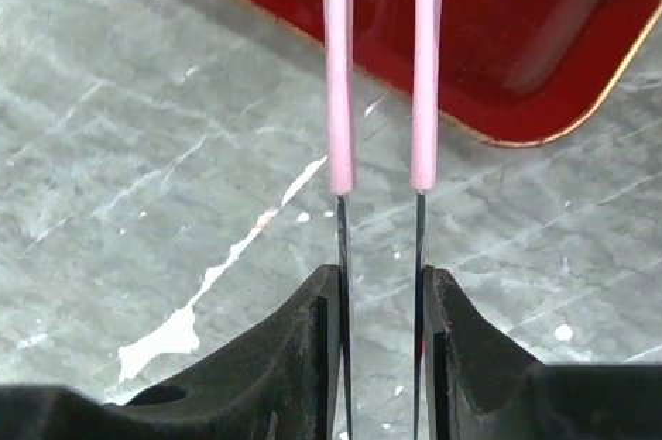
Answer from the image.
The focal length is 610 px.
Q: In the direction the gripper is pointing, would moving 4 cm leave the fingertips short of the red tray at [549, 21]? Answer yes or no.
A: yes
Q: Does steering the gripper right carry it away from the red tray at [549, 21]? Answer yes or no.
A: no
